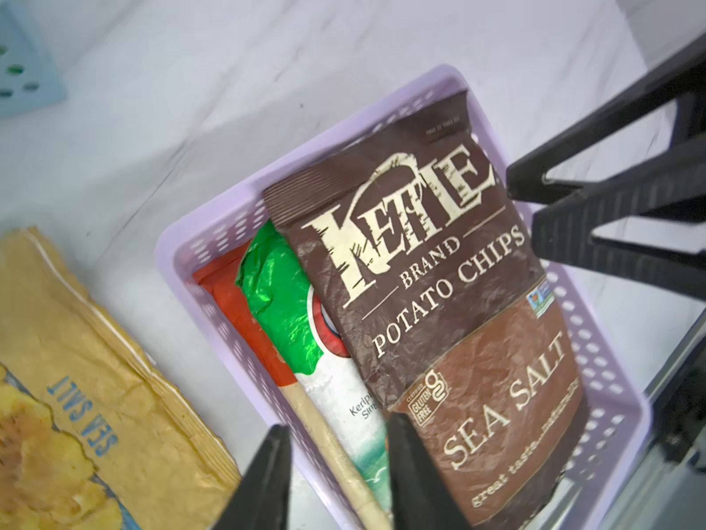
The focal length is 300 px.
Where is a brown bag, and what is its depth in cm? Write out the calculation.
Position in the image: (397, 219)
Edges: (361, 142), (544, 502)
Size in the image = sqrt((544 - 361)**2 + (502 - 142)**2) = 404 px
True size ~ 27.1 cm
Distance from the camera = focal length * true size / size in the image = 300 * 27.1 / 404 = 20.1 cm
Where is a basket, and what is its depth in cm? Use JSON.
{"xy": [227, 219], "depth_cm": 16.7}
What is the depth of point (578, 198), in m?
0.095
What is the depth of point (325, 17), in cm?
28.0
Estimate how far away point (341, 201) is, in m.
0.182
